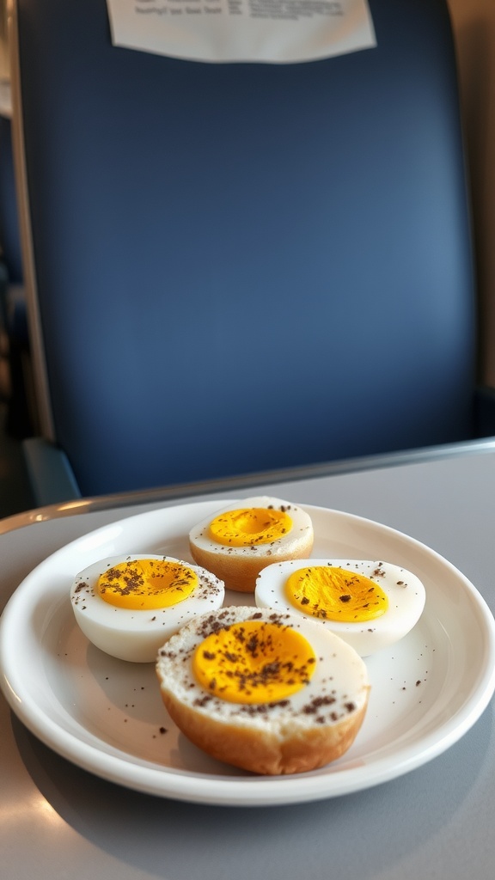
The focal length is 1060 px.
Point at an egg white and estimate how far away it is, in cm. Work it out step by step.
Location: (287, 711)
Endpoints: (156, 663), (368, 690)
Size in the image = √((368 - 156)² + (690 - 663)²) = 214 px
Actual size ≈ 6.2 cm
Distance from the camera = focal length × actual size / size in the image = 1060 × 6.2 / 214 = 30.7 cm
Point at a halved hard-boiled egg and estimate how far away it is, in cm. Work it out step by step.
Location: (263, 689)
Endpoints: (157, 663), (363, 713)
Size in the image = √((363 - 157)² + (713 - 663)²) = 212 px
Actual size ≈ 6.1 cm
Distance from the camera = focal length × actual size / size in the image = 1060 × 6.1 / 212 = 30.5 cm
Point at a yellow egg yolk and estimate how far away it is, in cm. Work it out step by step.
Location: (253, 663)
Endpoints: (192, 665), (315, 660)
Size in the image = √((315 - 192)² + (665 - 660)²) = 123 px
Actual size ≈ 3.7 cm
Distance from the camera = focal length × actual size / size in the image = 1060 × 3.7 / 123 = 31.9 cm
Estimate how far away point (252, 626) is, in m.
0.329
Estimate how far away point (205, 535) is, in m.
0.415
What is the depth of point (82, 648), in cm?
36.1
